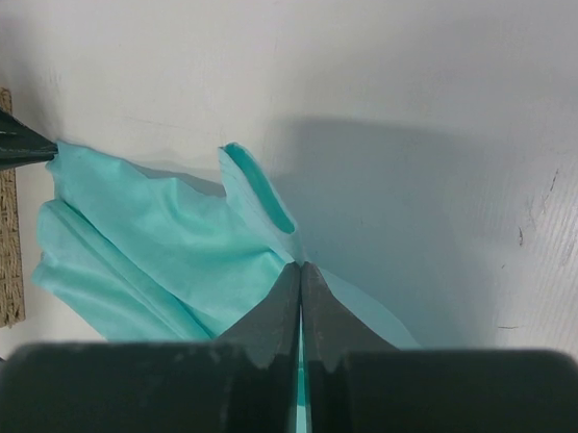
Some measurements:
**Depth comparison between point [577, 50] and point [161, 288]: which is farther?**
Point [161, 288] is the farther one.

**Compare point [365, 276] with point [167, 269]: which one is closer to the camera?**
Point [365, 276], I think.

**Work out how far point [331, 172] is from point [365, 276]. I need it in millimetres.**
Somewhere around 92 millimetres.

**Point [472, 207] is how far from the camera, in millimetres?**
Point [472, 207] sits about 290 millimetres away.

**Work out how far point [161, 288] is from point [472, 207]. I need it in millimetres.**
approx 312 millimetres

